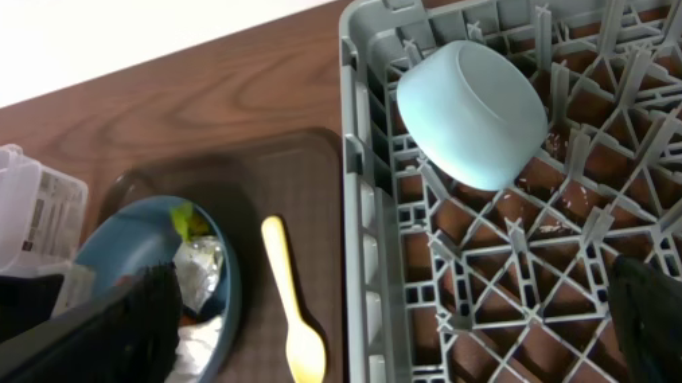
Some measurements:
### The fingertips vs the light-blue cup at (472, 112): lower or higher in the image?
lower

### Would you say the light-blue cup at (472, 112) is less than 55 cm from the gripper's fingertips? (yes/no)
yes

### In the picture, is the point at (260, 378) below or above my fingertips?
below

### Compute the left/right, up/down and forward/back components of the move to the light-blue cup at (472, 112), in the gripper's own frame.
5.8 cm right, 3.7 cm down, 21.1 cm forward

